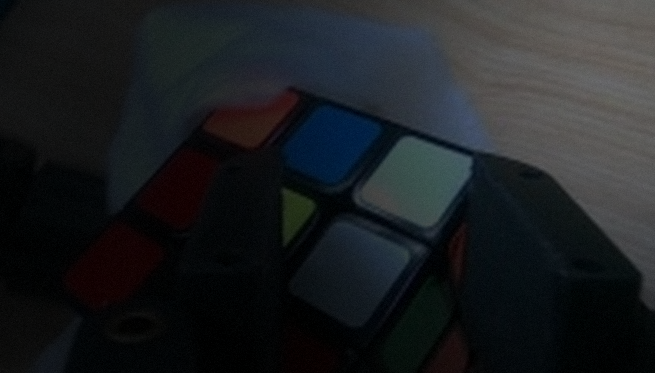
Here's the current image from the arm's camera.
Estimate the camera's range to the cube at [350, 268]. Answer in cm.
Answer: 9.6
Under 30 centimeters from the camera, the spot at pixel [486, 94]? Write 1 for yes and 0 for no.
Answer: 1
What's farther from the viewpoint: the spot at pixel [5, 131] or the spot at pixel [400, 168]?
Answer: spot at pixel [5, 131]
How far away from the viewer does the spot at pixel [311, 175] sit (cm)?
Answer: 10.8
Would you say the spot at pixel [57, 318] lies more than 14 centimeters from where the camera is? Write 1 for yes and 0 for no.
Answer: 1
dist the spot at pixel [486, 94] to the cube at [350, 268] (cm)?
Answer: 11.6
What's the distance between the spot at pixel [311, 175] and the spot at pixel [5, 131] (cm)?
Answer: 18.5
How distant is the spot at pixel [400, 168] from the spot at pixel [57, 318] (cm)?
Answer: 12.6
